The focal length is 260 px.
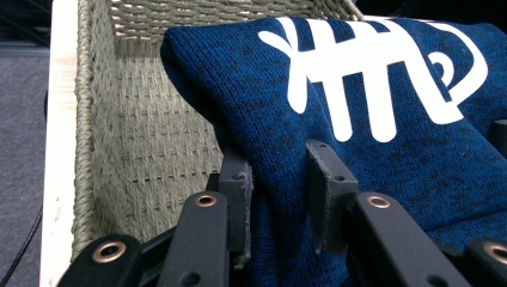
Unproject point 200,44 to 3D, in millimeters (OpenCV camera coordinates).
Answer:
(-18, -33, 86)

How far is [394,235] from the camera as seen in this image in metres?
0.055

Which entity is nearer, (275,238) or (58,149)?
(275,238)

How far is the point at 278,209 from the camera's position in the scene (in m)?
0.087

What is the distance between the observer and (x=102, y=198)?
0.441ft

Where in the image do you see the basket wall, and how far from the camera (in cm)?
(154, 149), 25.8 cm

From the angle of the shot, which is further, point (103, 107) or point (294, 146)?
point (103, 107)

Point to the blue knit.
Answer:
(371, 90)

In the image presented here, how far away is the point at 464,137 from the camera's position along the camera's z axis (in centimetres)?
13.6

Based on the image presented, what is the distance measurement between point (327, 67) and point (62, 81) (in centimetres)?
28.5

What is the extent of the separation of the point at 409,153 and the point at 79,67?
0.592 ft

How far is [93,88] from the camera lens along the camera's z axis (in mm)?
155

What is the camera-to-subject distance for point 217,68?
0.085 metres

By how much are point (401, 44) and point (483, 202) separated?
94mm

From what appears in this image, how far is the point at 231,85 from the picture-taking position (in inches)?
3.35

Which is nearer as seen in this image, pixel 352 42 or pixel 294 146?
pixel 294 146

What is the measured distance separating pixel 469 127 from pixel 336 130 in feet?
0.257

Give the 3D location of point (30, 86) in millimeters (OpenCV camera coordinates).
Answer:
(-923, -236, 1065)

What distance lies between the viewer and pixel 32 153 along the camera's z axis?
0.939 metres
